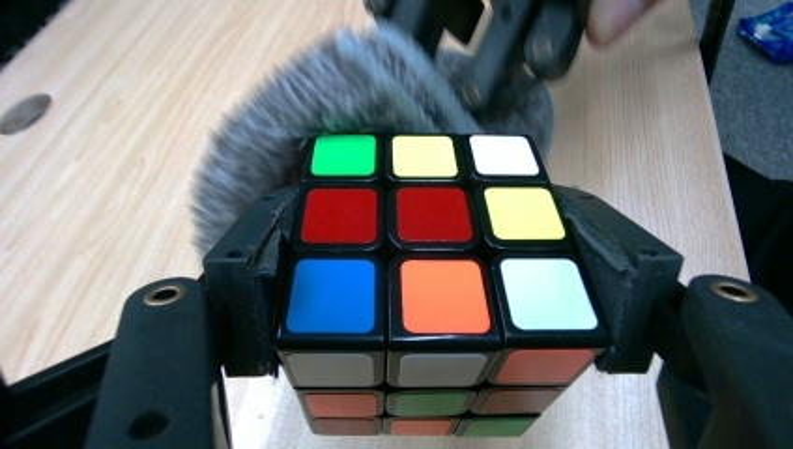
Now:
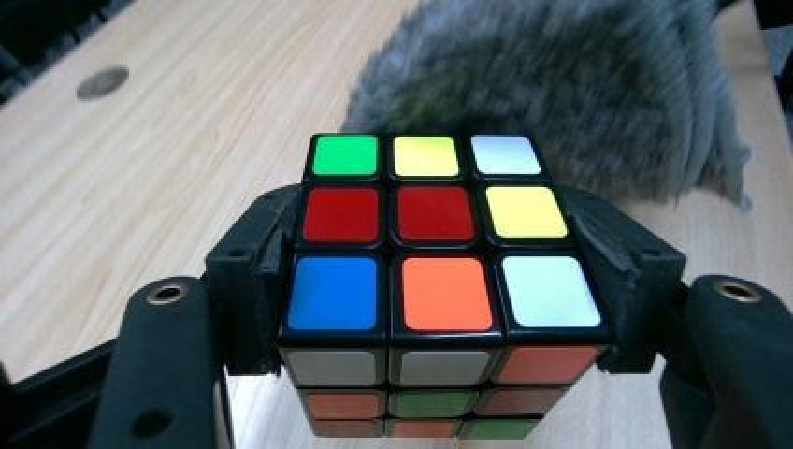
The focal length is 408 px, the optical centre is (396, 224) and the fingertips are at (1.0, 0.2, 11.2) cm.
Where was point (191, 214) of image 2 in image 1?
[118, 252]
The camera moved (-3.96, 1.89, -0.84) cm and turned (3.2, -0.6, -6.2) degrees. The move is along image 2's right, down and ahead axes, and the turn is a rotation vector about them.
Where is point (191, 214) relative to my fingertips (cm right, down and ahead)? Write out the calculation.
Same point in image 1: (118, 252)
Lens distortion: small
Corrected for the turn = (118, 252) rotated by (-3.2, 0.6, 6.2) degrees = (121, 245)
Shift in x = 121 − 191 = -70 px
Pixels from centre = 121 − 396 = -275 px
Depth = (focal length × move right − pixels from centre × move ahead) / shift = (408 × (-3.96) − (-275) × (-0.84)) / (-70) = (-1615.68 − 231) / (-70) = -1846.68 / (-70) = 26.4 cm
Right of the camera = (x − centre x) × depth / focal length = (191 − 396) × 26.4 / 408 = -13.3 cm
Down from the camera = (y − centre y) × depth / focal length = (214 − 224) × 26.4 / 408 = -0.6 cm
Offset = (right, down, depth) − fingertips = (-13.3, -0.6, 26.4) − (1.0, 0.2, 11.2) = (-14.3, -0.8, 15.2) cm
Between the fingers? no
